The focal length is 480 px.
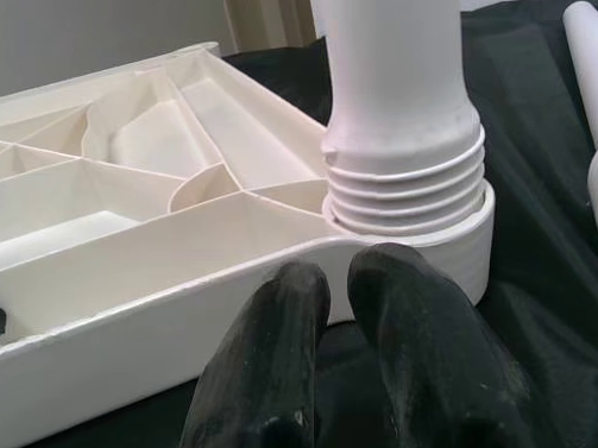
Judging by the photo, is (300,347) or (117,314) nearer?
(300,347)

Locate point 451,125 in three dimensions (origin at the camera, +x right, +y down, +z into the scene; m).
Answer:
(0.043, -0.028, 0.136)

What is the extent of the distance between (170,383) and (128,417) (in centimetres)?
1.7

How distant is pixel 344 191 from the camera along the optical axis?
145mm

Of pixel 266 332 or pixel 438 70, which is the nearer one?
pixel 266 332

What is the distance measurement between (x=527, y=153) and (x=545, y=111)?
52 mm

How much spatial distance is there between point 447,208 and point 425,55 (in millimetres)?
44

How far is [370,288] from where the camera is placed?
3.49 inches

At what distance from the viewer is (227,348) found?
0.069 metres

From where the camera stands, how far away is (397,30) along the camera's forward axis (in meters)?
0.123

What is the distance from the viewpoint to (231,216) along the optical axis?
0.574ft

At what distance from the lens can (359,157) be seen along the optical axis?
0.138 meters

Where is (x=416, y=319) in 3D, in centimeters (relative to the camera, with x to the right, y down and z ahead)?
(1.7, 1.4, 6.9)

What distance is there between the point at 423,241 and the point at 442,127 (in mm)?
33

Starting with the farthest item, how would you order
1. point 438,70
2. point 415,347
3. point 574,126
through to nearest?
point 574,126 > point 438,70 > point 415,347

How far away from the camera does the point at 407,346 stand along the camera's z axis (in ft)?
0.223

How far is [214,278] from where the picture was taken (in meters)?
0.139

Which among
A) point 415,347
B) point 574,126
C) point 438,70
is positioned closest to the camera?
point 415,347

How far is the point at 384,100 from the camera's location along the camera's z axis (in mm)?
132

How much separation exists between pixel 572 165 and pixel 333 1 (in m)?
0.165

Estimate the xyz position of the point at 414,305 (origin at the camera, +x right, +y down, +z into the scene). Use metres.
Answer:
(0.017, 0.012, 0.072)

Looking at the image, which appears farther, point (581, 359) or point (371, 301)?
point (581, 359)

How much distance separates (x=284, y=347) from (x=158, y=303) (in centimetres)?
8.2
